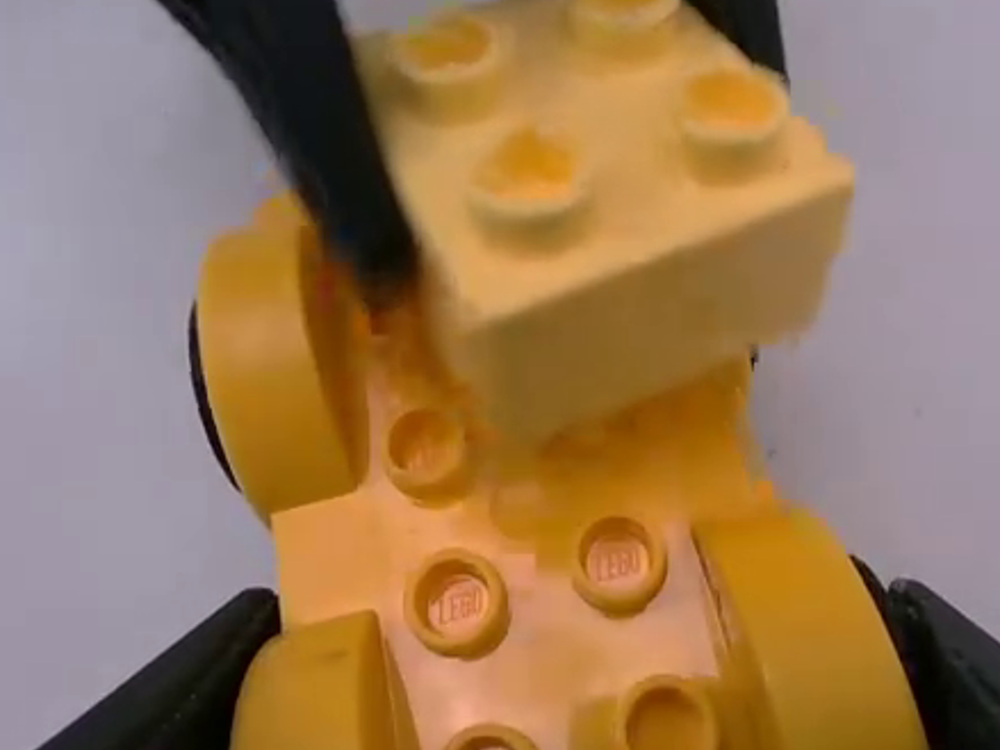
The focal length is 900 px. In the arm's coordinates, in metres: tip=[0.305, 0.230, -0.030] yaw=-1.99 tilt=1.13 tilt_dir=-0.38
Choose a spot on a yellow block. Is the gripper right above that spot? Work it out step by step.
Yellow block: at (620, 197)
Where the gripper would land: (581, 636)
Gap right in the picture ~ 0.007 m
Gap up in the picture ~ 0.017 m
Picture right, in the arm's axes = (cos(yaw), sin(yaw)) = (cos(-1.99), sin(-1.99)) = (-0.407, -0.913)
Picture up, in the arm's axes = (-sin(yaw), cos(yaw)) = (0.913, -0.407)
Move = gap right * picture right + gap up * picture up = 0.007 * (-0.407, -0.913) + 0.017 * (0.913, -0.407) = (0.013, -0.013) m
New position = tip + move = (0.305, 0.230) + (0.013, -0.013) = (0.318, 0.217) m
Length of the move = sqrt(0.013**2 + (-0.013)**2) = 0.018 m
Lined up (within 0.02 m)? 0.018 < 0.02, so yes
